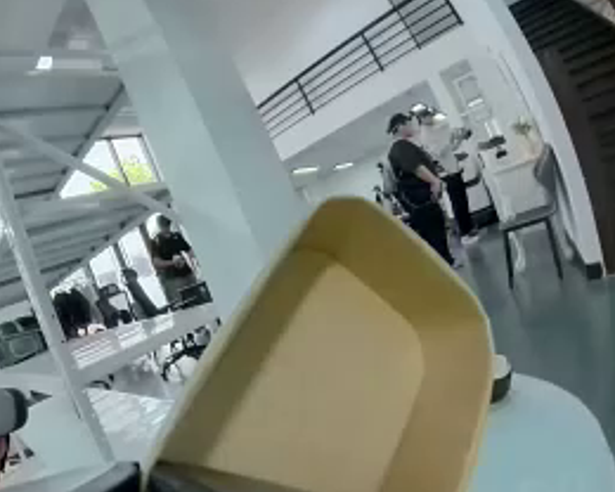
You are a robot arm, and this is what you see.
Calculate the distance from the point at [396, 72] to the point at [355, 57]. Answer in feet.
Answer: 2.2 feet
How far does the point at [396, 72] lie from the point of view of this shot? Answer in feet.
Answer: 18.0 feet
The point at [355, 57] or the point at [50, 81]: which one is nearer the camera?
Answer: the point at [50, 81]
